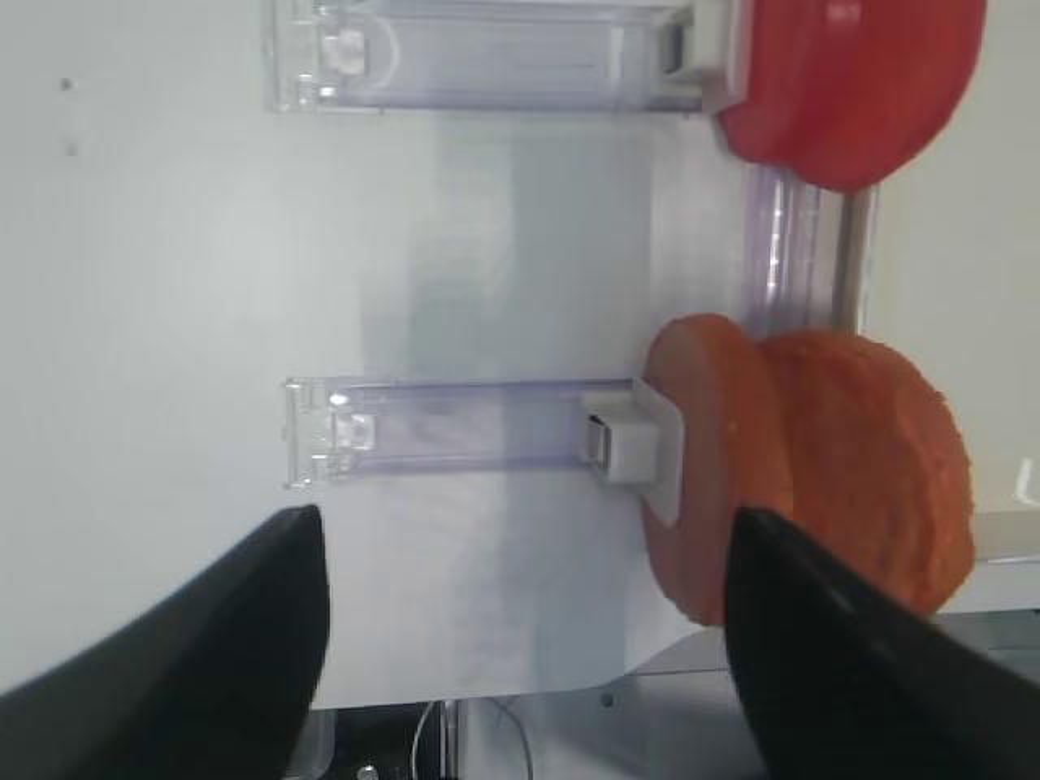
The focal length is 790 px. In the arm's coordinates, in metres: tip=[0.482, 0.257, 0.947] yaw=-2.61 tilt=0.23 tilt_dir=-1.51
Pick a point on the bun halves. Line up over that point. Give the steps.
Bun halves: at (813, 472)
Going straight down, the gripper lands at: (470, 354)
Offset right in the picture ≈ 0.103 m
Offset up in the picture ≈ -0.030 m
Picture right, in the arm's axes = (cos(yaw), sin(yaw)) = (cos(-2.61), sin(-2.61)) = (-0.862, -0.507)
Picture up, in the arm's axes = (-sin(yaw), cos(yaw)) = (0.507, -0.862)
Move = offset right · picture right + offset up · picture up = 0.103 · (-0.862, -0.507) + (-0.030) · (0.507, -0.862) = (-0.104, -0.026) m
Target = tip + move = (0.482, 0.257) + (-0.104, -0.026) = (0.378, 0.231) m
Length of the move = √((-0.104)² + (-0.026)²) = 0.107 m
Already lined up (within 0.02 m)? 0.107 ≥ 0.02, so no
